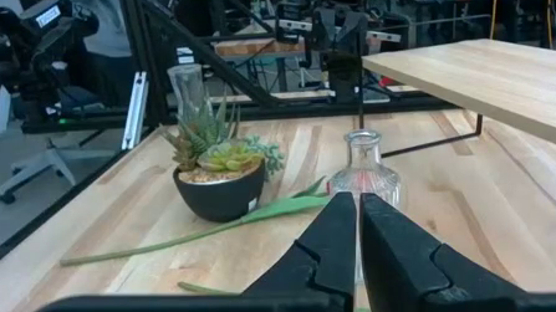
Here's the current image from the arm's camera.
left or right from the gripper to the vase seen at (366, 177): right
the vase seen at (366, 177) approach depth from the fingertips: 188 millimeters
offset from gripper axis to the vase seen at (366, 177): 20 millimeters to the right, 78 millimeters down
